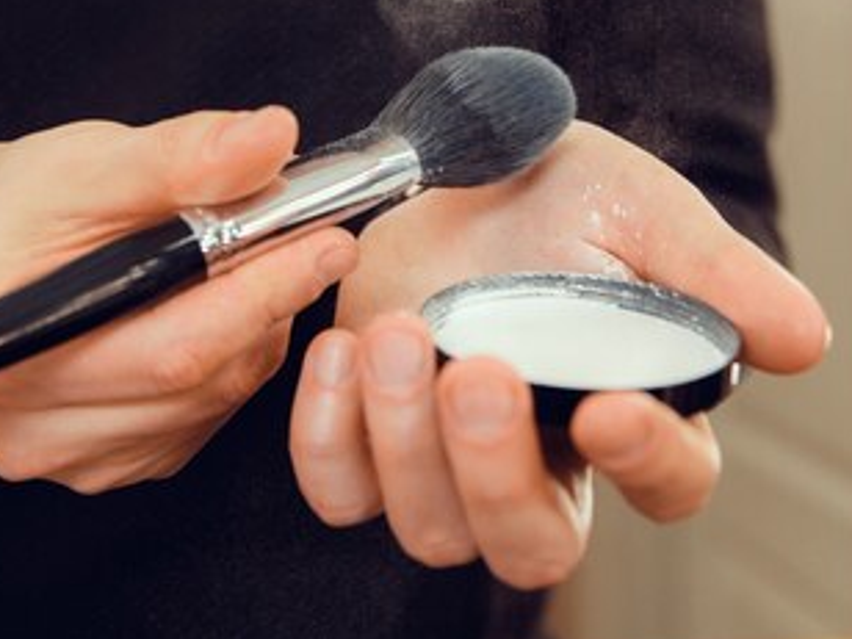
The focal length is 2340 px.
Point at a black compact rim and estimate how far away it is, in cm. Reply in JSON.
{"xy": [615, 297], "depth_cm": 55.9}
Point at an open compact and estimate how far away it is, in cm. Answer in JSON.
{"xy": [590, 338], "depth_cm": 54.7}
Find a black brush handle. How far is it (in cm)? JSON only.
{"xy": [9, 327], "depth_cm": 50.8}
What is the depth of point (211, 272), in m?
0.53
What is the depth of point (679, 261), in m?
0.56
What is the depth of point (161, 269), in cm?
51.8
